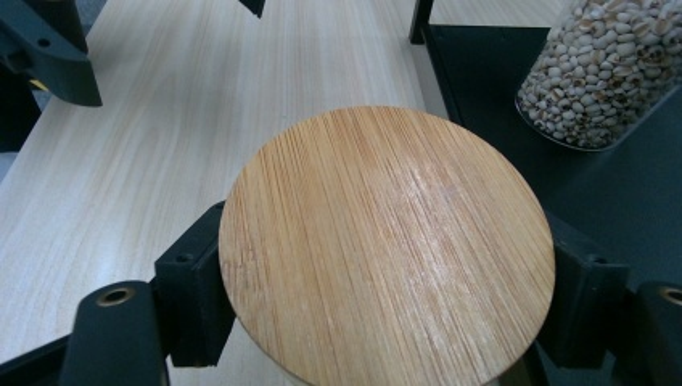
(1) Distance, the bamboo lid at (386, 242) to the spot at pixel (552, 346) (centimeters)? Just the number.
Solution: 4
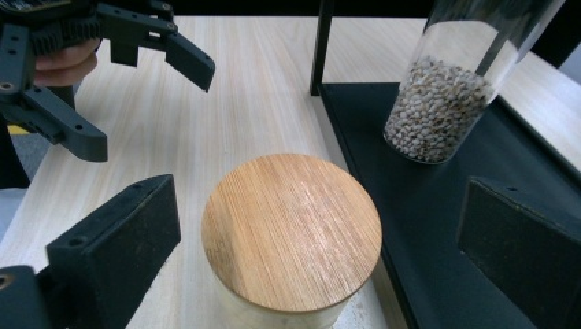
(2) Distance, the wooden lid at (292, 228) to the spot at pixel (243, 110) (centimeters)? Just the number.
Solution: 24
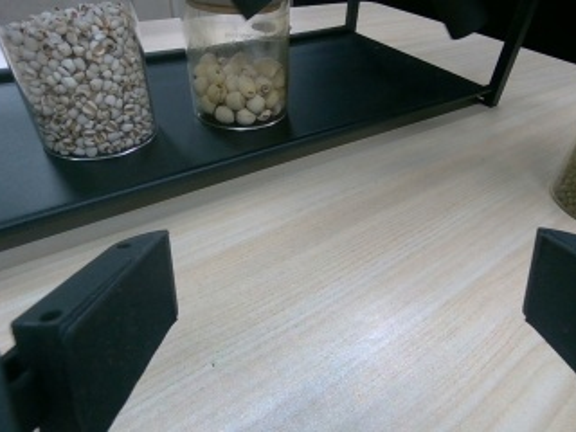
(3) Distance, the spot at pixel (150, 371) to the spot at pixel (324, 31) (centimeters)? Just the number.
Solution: 38
